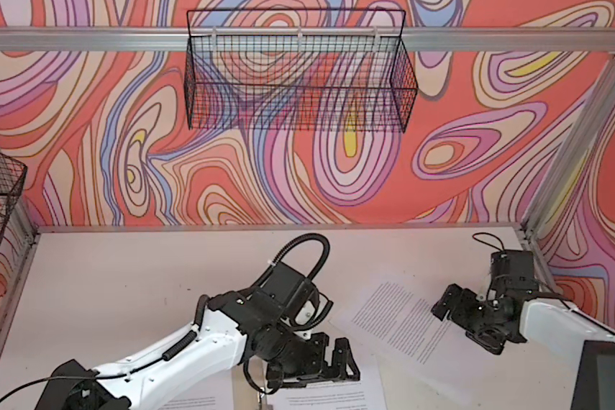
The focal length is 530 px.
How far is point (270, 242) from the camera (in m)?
1.231
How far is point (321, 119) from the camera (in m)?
1.085
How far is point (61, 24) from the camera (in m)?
0.915
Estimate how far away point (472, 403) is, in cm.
95.6
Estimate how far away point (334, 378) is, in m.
0.744
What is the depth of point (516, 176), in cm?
119.5
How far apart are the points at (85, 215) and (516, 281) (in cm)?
92.6
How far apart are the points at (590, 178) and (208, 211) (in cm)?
81.5
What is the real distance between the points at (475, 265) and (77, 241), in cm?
92.3
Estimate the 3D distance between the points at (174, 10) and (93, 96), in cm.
23.5
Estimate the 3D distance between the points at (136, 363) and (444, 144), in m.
0.877
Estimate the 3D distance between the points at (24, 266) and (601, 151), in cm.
125.3
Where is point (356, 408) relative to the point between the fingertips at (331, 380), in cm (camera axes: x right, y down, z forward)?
5.9, 6.9, 10.1
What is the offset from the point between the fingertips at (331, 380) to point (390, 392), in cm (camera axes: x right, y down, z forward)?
12.6, 4.5, 12.1
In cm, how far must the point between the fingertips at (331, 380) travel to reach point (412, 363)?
25.3
